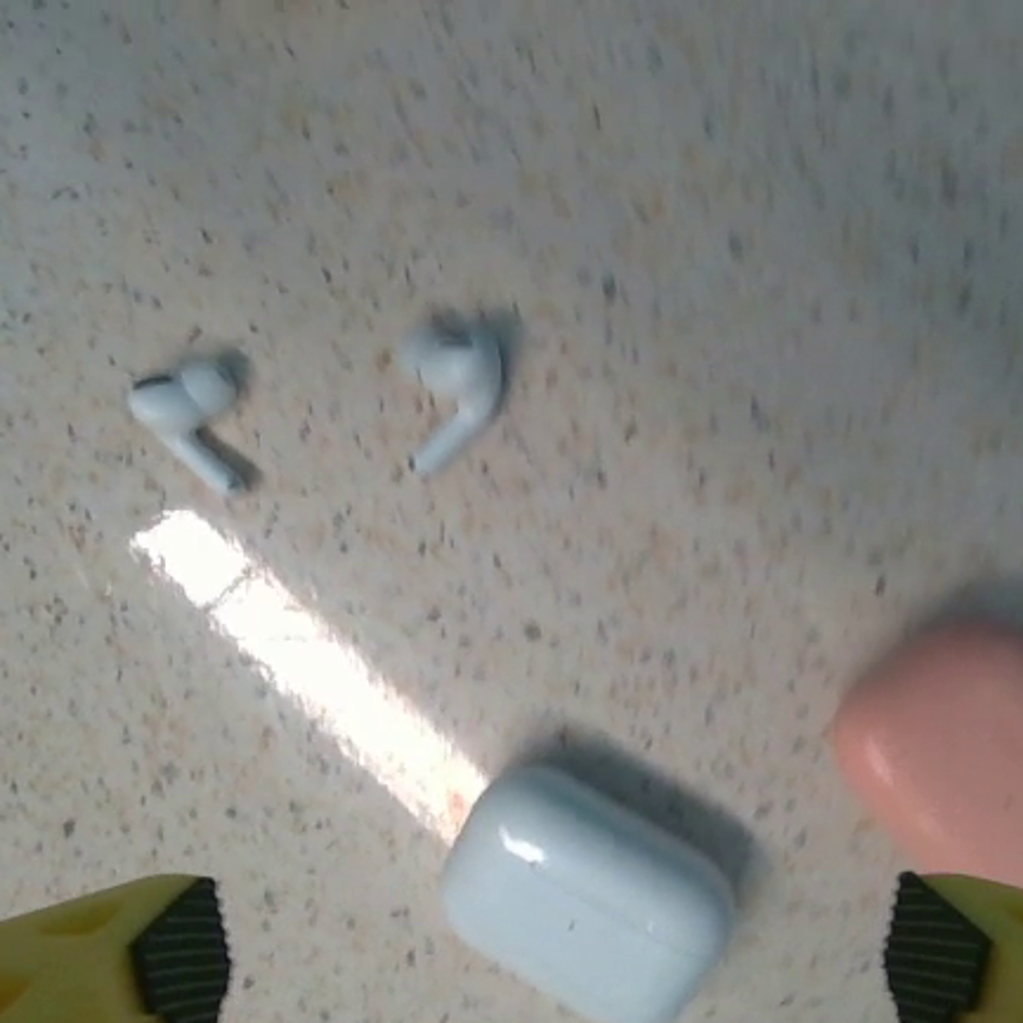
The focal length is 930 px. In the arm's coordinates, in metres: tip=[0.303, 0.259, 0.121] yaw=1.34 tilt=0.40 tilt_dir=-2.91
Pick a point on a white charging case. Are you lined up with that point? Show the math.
White charging case: at (584, 891)
Where the gripper would land: (649, 685)
Offset right in the image ≈ -0.011 m
Offset up in the image ≈ -0.039 m
Image right, in the arm's axes = (cos(yaw), sin(yaw)) = (cos(1.34), sin(1.34)) = (0.229, 0.973)
Image up, in the arm's axes = (-sin(yaw), cos(yaw)) = (-0.973, 0.229)
Move = offset right × image right + offset up × image up = -0.011 × (0.229, 0.973) + (-0.039) × (-0.973, 0.229) = (0.035, -0.020) m
Target = tip + move = (0.303, 0.259) + (0.035, -0.020) = (0.338, 0.239) m
Distance to move = √(0.035² + (-0.020)²) = 0.040 m
Lined up (within 0.02 m)? 0.040 ≥ 0.02, so no
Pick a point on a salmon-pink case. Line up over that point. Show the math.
Salmon-pink case: at (1002, 761)
Where the gripper would land: (649, 685)
Offset right in the image ≈ 0.065 m
Offset up in the image ≈ -0.007 m
Image right, in the arm's axes = (cos(yaw), sin(yaw)) = (cos(1.34), sin(1.34)) = (0.229, 0.973)
Image up, in the arm's axes = (-sin(yaw), cos(yaw)) = (-0.973, 0.229)
Move = offset right × image right + offset up × image up = 0.065 × (0.229, 0.973) + (-0.007) × (-0.973, 0.229) = (0.022, 0.062) m
Target = tip + move = (0.303, 0.259) + (0.022, 0.062) = (0.325, 0.321) m
Distance to move = √(0.022² + 0.062²) = 0.066 m
Lined up before moving (within 0.02 m)? 0.066 ≥ 0.02, so no
